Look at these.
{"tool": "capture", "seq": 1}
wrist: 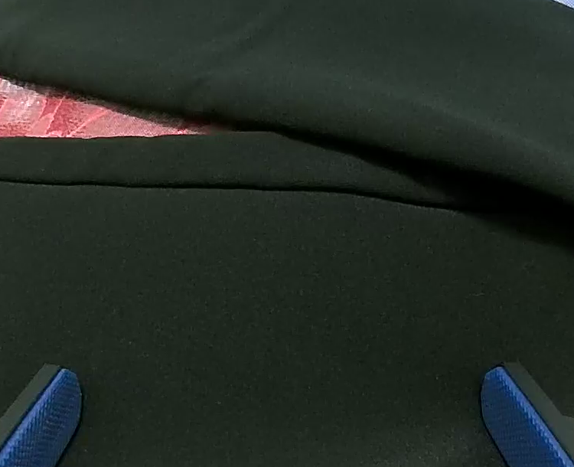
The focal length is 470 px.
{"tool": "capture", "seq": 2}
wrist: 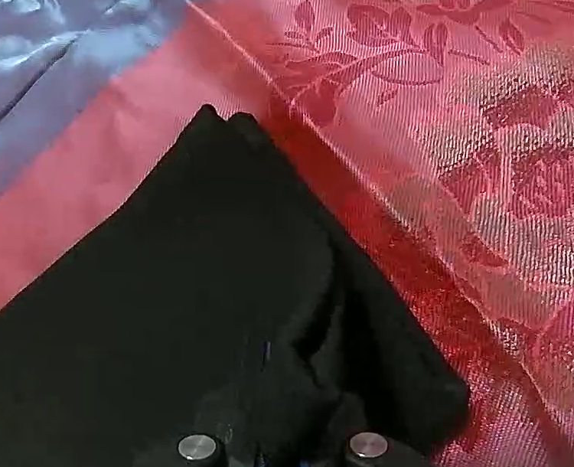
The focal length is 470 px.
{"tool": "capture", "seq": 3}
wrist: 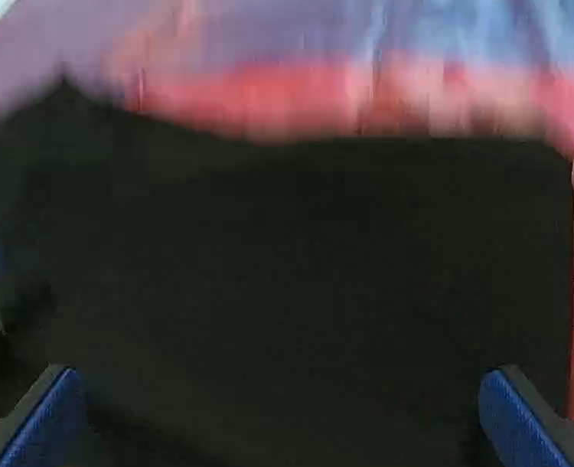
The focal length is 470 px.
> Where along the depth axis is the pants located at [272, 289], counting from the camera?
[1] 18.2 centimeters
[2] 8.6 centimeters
1
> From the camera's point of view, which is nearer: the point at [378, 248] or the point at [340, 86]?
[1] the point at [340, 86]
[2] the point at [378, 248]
2
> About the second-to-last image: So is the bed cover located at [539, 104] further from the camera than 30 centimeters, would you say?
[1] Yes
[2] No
2
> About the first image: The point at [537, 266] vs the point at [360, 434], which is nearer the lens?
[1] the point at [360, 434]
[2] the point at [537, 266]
1
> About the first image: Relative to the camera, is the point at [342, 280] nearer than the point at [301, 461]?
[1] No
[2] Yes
1
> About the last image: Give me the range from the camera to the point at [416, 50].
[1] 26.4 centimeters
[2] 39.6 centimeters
1
